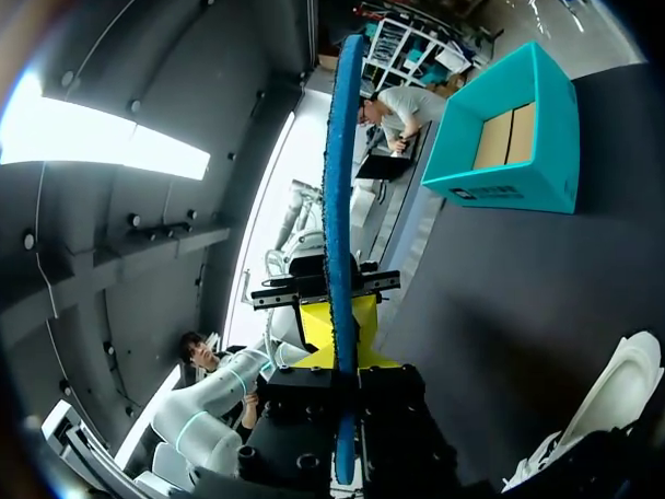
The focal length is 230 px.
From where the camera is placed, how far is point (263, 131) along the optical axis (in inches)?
167.76

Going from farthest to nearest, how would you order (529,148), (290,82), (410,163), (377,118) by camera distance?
(290,82), (377,118), (410,163), (529,148)

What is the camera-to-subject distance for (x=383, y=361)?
87 millimetres

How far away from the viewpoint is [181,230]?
313.8 cm

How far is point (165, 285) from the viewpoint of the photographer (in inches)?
131.60

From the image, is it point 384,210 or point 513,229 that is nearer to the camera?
point 513,229

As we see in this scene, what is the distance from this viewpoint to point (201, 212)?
3.88 m

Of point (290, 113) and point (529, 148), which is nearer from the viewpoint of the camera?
point (529, 148)

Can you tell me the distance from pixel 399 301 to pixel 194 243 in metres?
3.55

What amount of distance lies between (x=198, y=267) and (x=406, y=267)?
492.3 centimetres

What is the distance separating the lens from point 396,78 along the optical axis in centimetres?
327.9

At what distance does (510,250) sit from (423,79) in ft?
12.59

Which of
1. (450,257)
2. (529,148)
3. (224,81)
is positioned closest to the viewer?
(529,148)

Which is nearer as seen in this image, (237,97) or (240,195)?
(237,97)

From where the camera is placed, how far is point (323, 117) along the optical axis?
4247 mm

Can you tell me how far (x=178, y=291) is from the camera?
151.15 inches

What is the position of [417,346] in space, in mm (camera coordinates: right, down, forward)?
(226, 260, 548)

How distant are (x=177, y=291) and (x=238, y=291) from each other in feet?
4.83

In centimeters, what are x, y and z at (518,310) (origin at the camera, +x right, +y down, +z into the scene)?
(30.6, 9.8, 27.7)

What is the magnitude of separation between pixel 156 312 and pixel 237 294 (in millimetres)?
2026

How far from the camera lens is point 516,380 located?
0.724ft

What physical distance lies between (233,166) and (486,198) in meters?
4.97

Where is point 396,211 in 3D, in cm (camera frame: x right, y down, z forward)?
(33.3, -20.0, 116.1)
